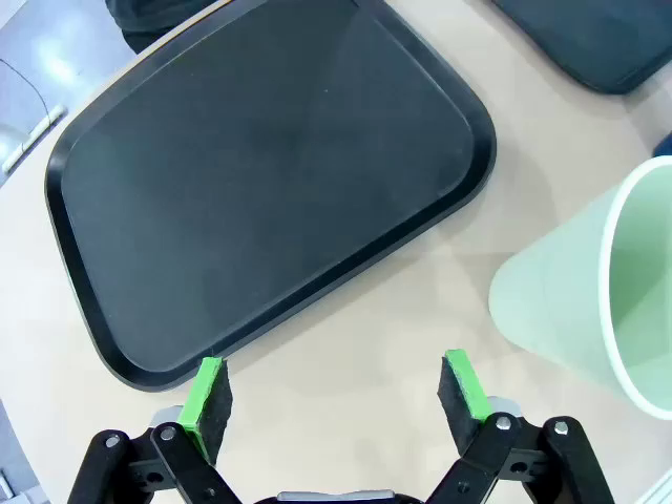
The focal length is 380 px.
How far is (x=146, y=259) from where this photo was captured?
27.2 cm

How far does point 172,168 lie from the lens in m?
0.28

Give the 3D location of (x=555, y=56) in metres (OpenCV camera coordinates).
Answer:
(0.185, -0.170, 0.249)

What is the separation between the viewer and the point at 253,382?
25.4 cm

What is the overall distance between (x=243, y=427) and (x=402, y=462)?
0.381 feet

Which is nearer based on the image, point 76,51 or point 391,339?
point 391,339

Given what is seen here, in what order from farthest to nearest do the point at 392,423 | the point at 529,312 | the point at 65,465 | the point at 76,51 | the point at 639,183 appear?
the point at 76,51, the point at 65,465, the point at 392,423, the point at 529,312, the point at 639,183

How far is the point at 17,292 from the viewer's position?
0.29m

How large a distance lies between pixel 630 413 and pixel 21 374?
55.8 centimetres

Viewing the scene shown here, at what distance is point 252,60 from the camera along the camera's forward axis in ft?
0.93

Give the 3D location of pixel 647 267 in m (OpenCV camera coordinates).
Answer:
(0.160, 0.004, 0.148)

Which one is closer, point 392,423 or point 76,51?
point 392,423

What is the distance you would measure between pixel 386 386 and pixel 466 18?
30.5 centimetres

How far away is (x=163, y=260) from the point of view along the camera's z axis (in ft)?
0.89

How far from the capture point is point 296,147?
10.53 inches

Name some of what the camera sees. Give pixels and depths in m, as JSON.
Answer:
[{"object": "green cup", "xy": [588, 294], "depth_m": 0.095}]

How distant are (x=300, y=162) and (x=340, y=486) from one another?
23.5 cm

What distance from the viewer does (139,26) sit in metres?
0.34
